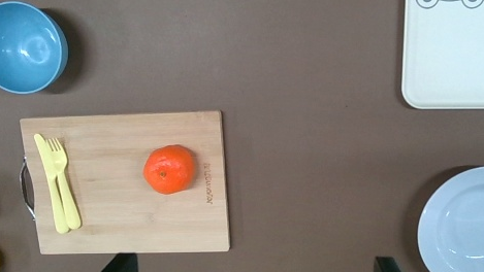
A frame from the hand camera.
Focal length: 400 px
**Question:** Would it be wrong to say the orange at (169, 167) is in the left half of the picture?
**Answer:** no

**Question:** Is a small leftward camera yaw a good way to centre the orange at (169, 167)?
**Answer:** yes

